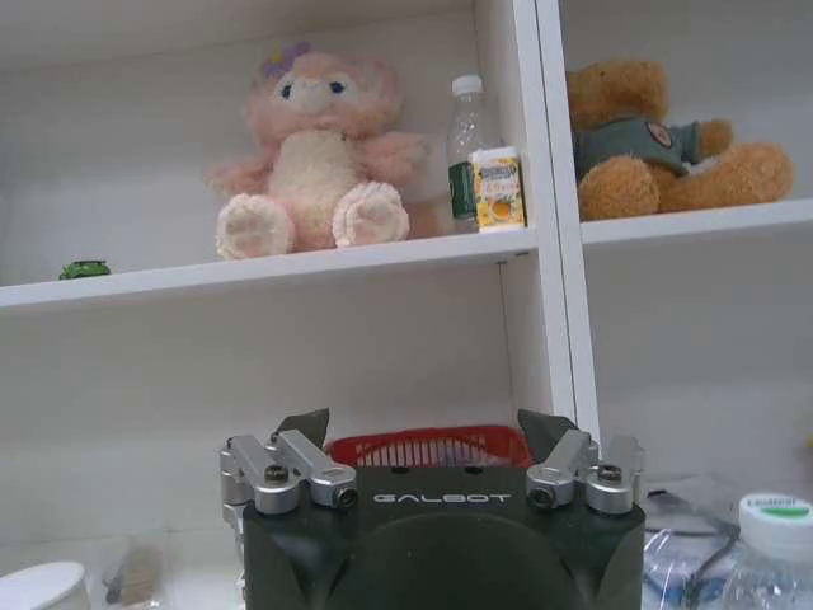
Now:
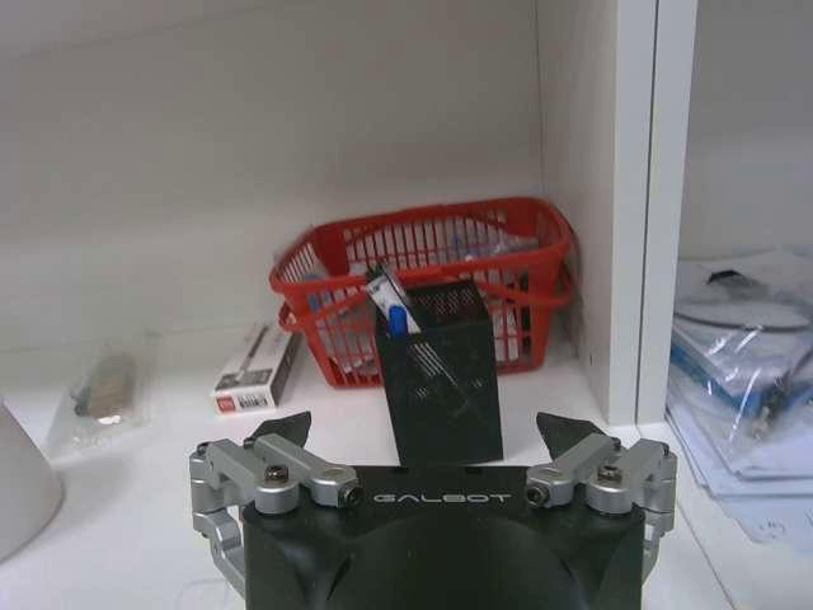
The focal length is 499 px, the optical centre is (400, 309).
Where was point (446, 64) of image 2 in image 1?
[441, 328]
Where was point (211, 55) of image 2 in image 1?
[274, 312]
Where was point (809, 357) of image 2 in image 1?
[713, 558]
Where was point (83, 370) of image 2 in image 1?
[110, 561]
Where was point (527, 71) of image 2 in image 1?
[498, 336]
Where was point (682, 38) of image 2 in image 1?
[583, 342]
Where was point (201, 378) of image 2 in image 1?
[223, 571]
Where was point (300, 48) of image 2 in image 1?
[338, 312]
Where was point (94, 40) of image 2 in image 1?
[193, 298]
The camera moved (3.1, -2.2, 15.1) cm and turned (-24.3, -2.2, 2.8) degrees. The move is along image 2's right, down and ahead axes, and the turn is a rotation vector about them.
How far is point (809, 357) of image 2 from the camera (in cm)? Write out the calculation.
Match in image 1: (713, 558)
Lens distortion: small
Corrected for the turn = (713, 558) rotated by (24.3, 2.2, -2.8) degrees = (713, 317)
Parallax in x = 713 - 809 = -96 px
Pixels from centre = 713 - 400 = 313 px
Depth = (focal length * move right - pixels from centre * move ahead) / parallax = (499 * 3.1 - 313 * 15.1) / (-96) = (1546.9 - 4726.3) / (-96) = -3179.4 / (-96) = 33.1 cm
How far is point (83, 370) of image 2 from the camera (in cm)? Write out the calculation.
Match in image 1: (110, 561)
Lens distortion: small
Corrected for the turn = (110, 561) rotated by (24.3, 2.2, -2.8) degrees = (171, 340)
Parallax in x = 171 - 83 = 88 px
Pixels from centre = 171 - 400 = -229 px
Depth = (focal length * move right - pixels from centre * move ahead) / parallax = (499 * 3.1 - (-229) * 15.1) / 88 = (1546.9 - (-3457.9)) / 88 = 5004.8 / 88 = 56.9 cm
